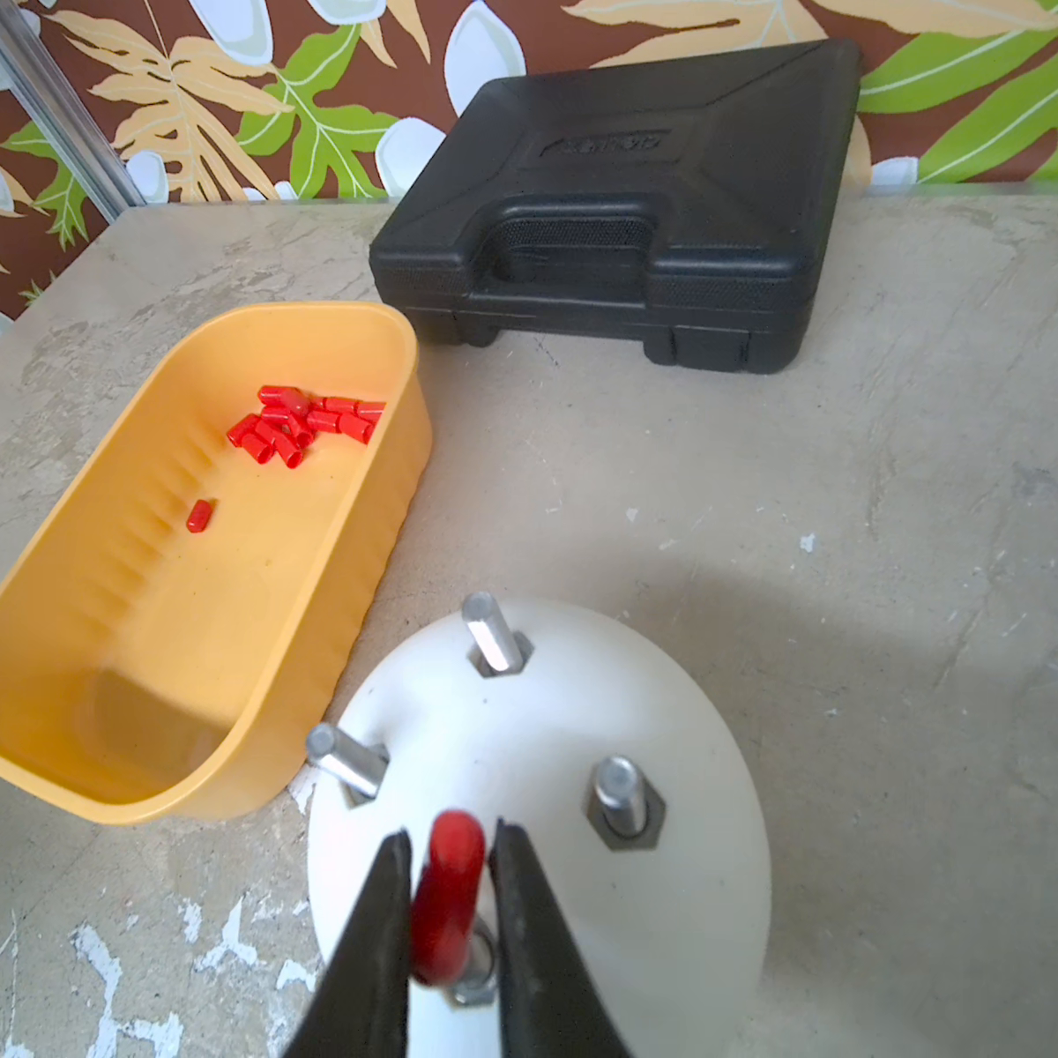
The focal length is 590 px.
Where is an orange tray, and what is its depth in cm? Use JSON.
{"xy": [154, 651], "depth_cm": 31.2}
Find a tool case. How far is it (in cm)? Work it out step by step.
Location: (619, 204)
Edge pixels: (424, 170), (833, 210)
Apparent size = sqrt((833 - 424)^2 + (210 - 170)^2) = 411 px
Physical size ≈ 22.5 cm
Depth = focal length * physical size / apparent size = 590 * 22.5 / 411 = 32.3 cm
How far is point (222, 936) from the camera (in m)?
0.232
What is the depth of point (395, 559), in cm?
30.1
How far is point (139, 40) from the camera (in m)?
0.527
